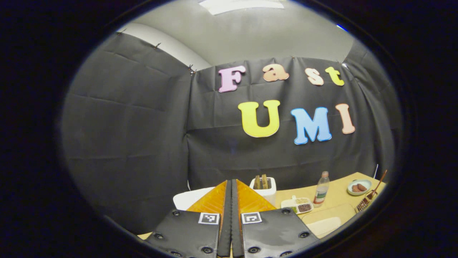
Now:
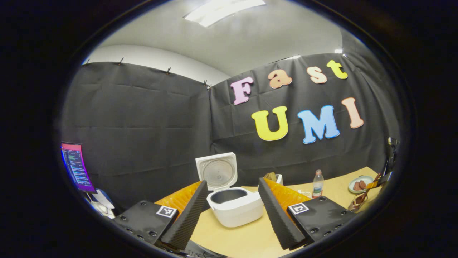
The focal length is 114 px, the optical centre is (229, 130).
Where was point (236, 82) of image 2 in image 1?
[226, 70]
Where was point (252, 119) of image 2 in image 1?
[239, 110]
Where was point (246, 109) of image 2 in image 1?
[232, 99]
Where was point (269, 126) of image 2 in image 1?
[257, 120]
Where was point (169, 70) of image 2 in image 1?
[157, 45]
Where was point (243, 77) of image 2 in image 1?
[235, 65]
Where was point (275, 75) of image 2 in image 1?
[271, 69]
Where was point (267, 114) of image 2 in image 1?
[257, 106]
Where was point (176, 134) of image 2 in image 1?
[144, 116]
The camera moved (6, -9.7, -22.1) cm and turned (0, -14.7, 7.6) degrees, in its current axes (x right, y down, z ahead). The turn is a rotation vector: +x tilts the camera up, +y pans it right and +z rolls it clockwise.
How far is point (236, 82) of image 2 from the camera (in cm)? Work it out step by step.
Match in image 1: (226, 70)
Lens distortion: too large to triangulate
Estimated depth ≈ 136.2 cm
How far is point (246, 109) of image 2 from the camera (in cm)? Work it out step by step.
Match in image 1: (232, 99)
Lens distortion: too large to triangulate
Estimated depth ≈ 124.0 cm
